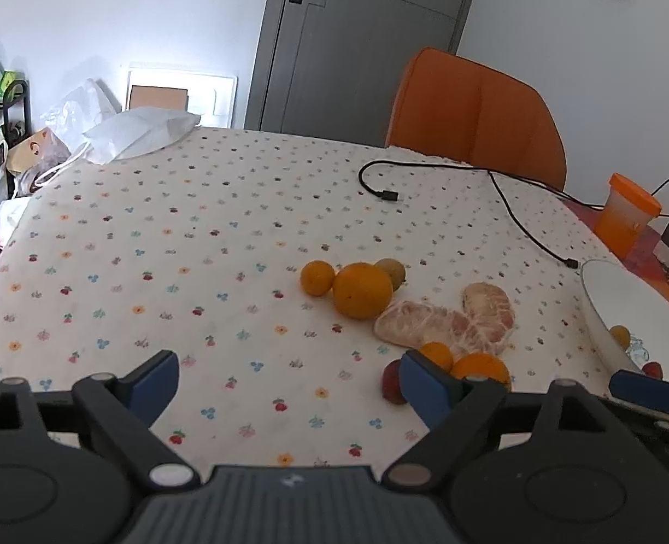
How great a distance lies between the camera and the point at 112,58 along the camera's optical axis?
4.339ft

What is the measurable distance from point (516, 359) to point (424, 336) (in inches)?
3.45

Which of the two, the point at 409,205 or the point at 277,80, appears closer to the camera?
the point at 409,205

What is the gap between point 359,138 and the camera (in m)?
1.843

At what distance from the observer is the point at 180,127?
42.8 cm

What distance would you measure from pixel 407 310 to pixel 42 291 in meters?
0.244

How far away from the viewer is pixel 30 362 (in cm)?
17.4

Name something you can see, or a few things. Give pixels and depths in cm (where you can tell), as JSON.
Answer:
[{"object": "orange chair", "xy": [476, 112], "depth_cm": 81.9}, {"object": "black cable", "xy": [505, 202]}, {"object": "grey door", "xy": [367, 3], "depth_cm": 144.2}, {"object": "worktop", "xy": [165, 245], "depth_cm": 28.3}]

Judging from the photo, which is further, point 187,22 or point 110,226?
point 187,22

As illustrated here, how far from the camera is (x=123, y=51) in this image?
51.89 inches

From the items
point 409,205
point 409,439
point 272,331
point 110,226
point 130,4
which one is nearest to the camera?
point 409,439

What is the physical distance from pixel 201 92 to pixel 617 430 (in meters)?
1.748

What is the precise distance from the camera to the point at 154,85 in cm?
143.1

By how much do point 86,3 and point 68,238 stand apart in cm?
157.0

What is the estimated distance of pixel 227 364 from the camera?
22.0 cm

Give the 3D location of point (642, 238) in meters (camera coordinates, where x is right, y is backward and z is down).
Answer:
(0.663, -0.683, -0.064)

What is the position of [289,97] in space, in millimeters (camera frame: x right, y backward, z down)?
(-183, -1636, -754)

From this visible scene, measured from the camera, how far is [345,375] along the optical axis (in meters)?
0.237
